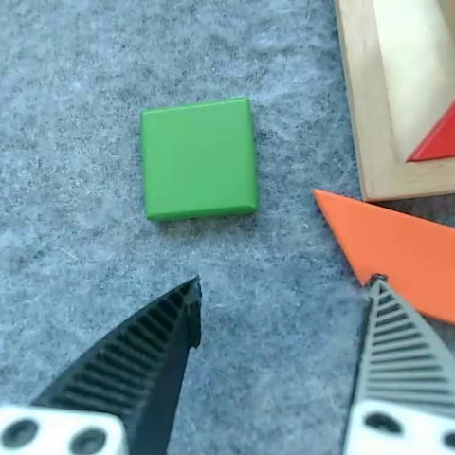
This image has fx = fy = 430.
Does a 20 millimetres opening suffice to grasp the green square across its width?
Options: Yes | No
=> No
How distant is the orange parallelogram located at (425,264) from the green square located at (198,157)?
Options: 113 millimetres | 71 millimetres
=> 71 millimetres
